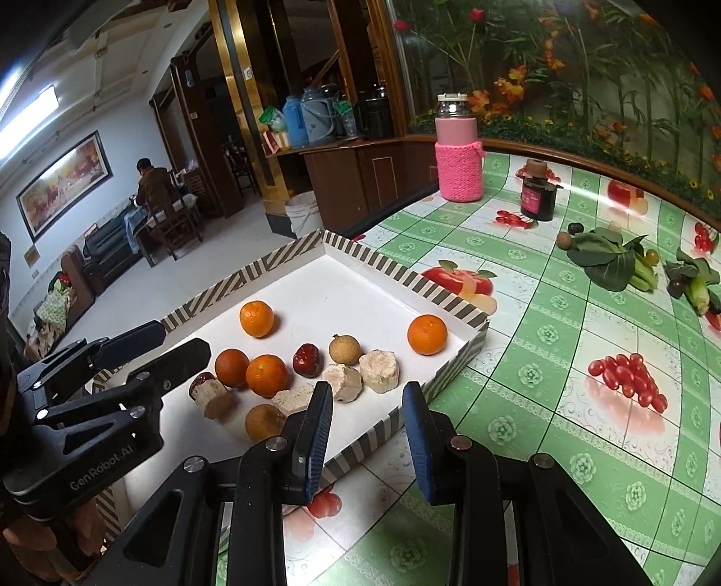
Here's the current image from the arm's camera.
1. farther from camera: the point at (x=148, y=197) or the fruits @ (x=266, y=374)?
point at (x=148, y=197)
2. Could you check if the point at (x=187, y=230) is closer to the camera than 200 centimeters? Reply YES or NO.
NO.
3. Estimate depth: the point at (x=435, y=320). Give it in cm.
21
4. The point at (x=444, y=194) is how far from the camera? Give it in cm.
43
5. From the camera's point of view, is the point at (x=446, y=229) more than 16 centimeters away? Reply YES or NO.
YES.
